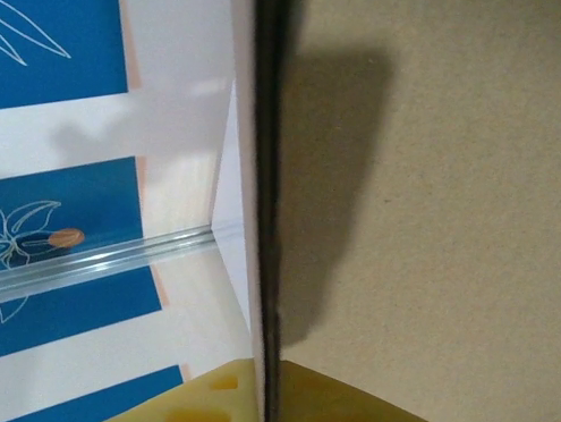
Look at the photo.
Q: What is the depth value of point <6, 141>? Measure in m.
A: 0.551
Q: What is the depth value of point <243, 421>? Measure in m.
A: 0.066
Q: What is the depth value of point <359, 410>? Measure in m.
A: 0.070
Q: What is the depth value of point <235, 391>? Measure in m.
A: 0.076
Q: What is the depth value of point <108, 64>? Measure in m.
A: 0.520
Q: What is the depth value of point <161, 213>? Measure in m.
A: 0.818
